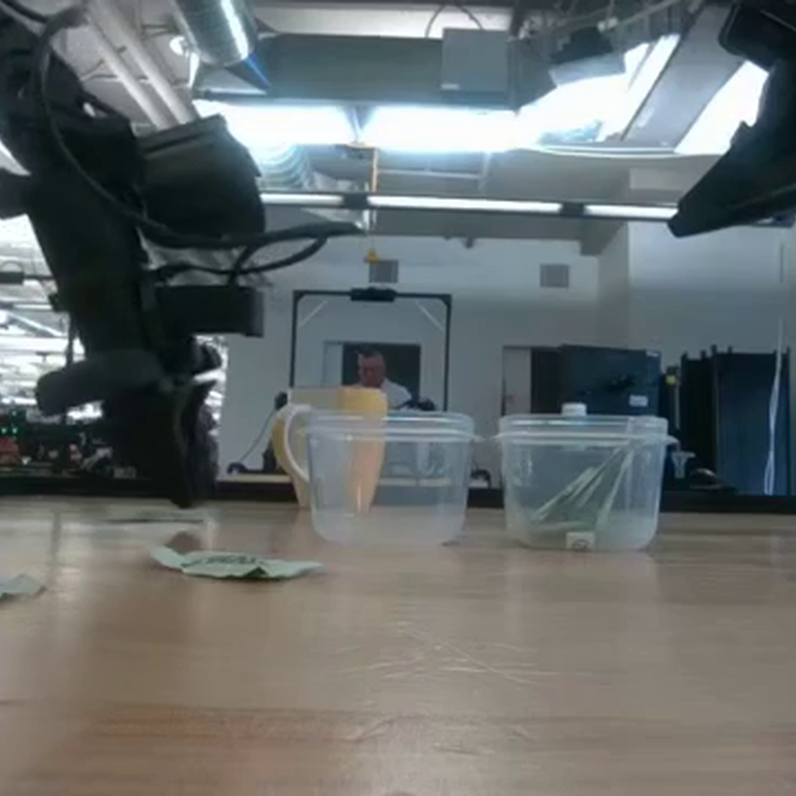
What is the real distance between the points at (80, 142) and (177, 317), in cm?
12.6
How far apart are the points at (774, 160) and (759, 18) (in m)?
0.083
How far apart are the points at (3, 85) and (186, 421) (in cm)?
21.7
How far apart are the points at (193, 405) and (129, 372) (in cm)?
11.7
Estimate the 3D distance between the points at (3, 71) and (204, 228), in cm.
13.2
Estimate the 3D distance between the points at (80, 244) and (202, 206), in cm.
7.2
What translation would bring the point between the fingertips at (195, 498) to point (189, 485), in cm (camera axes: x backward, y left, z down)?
2.3, -0.3, -1.1
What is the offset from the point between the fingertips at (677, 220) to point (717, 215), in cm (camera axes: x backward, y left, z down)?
-1.2, -2.6, -0.6
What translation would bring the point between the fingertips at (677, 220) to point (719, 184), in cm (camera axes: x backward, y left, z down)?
2.6, -1.2, -1.1
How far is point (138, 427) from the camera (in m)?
0.427
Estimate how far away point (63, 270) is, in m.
0.423
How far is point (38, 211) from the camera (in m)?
0.415
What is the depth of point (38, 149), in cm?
42.0
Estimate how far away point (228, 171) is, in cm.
43.9
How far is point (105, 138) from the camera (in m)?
0.414
